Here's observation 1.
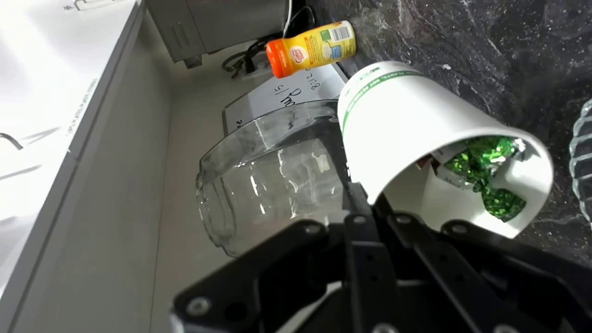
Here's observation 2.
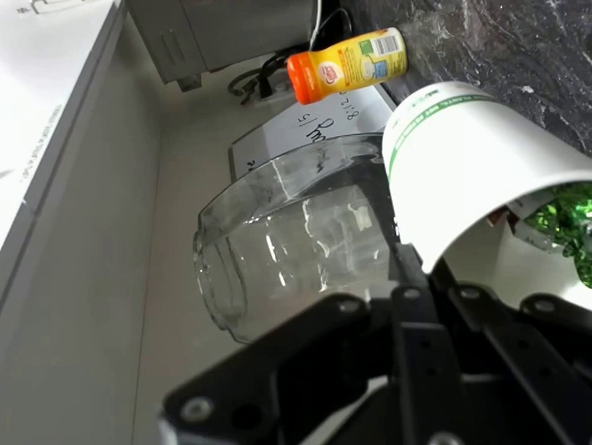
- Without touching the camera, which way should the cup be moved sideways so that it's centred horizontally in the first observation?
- Left
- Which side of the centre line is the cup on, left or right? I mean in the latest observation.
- Right
